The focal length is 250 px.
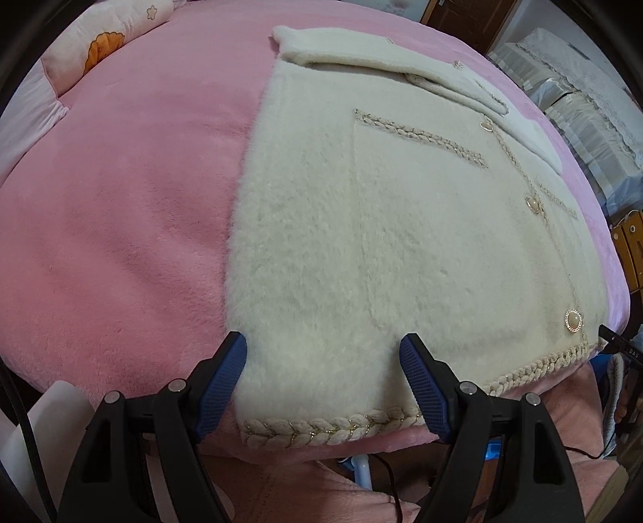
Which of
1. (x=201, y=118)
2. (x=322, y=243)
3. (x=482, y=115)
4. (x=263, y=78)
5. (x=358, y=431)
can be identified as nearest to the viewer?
(x=358, y=431)

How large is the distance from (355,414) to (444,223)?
0.392ft

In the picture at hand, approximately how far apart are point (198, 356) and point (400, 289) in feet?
0.329

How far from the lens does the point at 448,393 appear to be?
0.216 ft

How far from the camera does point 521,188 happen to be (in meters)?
0.183

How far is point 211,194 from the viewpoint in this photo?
0.121 m

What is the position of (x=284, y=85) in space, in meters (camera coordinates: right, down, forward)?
(-0.029, -0.159, 0.165)

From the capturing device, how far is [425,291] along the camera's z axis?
11.9cm

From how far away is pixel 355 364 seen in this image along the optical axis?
102 mm

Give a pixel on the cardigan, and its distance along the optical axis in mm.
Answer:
[402, 250], 125 mm

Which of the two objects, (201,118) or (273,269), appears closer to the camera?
(273,269)

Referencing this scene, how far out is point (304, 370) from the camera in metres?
0.097

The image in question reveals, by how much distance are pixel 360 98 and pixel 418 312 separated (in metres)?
0.186

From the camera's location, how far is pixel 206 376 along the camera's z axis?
0.241 ft

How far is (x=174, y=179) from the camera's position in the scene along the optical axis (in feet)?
0.395

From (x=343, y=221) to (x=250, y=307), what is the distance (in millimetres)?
62

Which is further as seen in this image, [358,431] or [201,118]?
[201,118]

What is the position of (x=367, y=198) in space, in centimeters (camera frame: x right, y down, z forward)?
(2.8, -4.1, 13.3)
